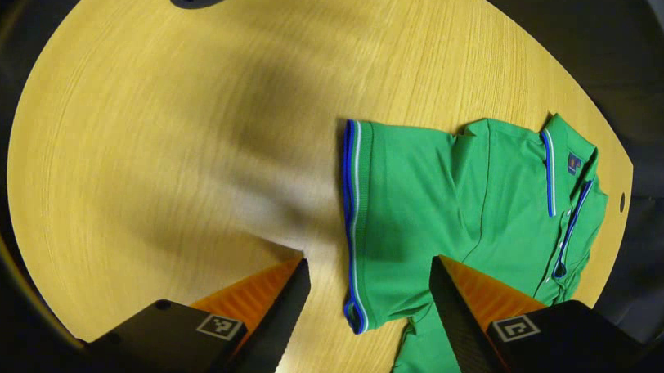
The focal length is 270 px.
Along the camera's viewing axis, the spot at (262, 340) is 3.1 inches out.
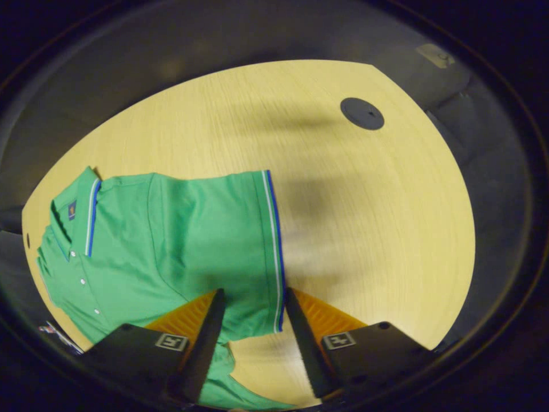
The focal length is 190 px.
Along the camera's viewing axis, the spot at (335, 326) is 3.2 inches out.
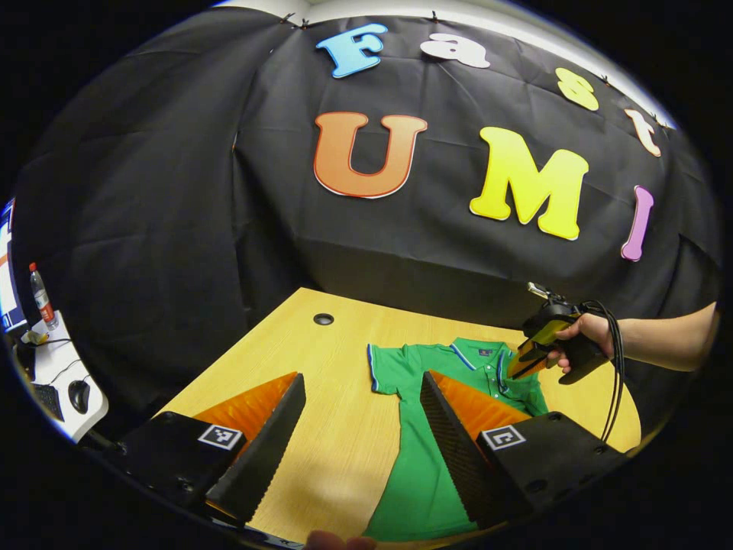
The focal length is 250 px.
Along the camera's viewing axis, the spot at (339, 176) is 24.6 inches out.
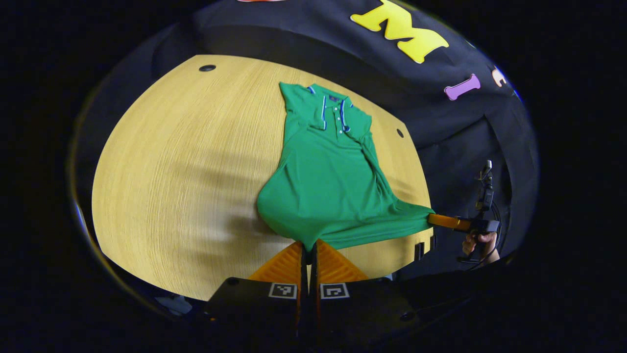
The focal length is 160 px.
Along the camera's viewing axis, the spot at (336, 85) is 18.2 inches out.
